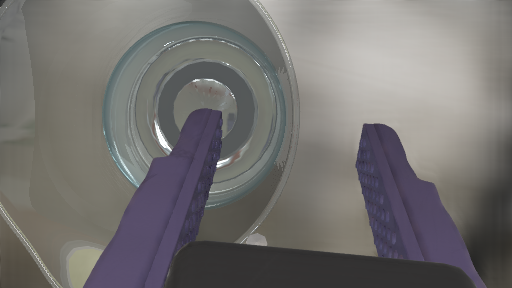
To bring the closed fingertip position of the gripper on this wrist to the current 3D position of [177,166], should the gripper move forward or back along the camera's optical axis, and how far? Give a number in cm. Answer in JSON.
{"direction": "back", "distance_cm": 4.2}

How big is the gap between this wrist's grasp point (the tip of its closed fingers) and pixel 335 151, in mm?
140

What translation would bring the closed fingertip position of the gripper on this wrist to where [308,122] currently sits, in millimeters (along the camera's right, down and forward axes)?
(21, -12, 136)

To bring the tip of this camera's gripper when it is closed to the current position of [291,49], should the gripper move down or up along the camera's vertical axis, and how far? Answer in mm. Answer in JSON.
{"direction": "up", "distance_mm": 58}

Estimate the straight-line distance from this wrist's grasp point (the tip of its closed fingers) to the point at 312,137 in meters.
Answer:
0.138

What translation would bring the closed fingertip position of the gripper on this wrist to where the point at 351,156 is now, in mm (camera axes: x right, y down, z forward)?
(48, 10, 134)

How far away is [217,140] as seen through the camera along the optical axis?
0.513 ft

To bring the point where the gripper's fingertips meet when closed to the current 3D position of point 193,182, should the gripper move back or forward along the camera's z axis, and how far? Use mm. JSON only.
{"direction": "back", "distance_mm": 47}

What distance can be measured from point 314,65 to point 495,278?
0.570 ft

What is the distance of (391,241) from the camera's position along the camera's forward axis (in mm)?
112

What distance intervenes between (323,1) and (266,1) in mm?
36

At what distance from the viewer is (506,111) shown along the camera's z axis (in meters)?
0.291

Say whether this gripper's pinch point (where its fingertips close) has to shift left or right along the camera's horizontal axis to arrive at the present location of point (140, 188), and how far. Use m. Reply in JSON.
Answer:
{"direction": "left", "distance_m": 0.040}

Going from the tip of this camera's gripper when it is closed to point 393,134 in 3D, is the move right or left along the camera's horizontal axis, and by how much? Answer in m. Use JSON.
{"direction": "right", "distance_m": 0.033}

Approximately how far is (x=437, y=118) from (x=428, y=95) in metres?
0.015

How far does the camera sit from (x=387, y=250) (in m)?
0.115

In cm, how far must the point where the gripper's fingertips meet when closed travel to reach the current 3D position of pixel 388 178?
4.7

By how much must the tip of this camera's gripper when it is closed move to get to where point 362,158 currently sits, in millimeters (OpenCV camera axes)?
(23, 7, -10)

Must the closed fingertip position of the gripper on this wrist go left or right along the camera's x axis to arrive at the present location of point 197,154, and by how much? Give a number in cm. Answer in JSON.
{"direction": "left", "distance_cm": 2.9}

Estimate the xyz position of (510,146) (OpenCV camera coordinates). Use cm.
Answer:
(15.5, 0.2, 29.1)
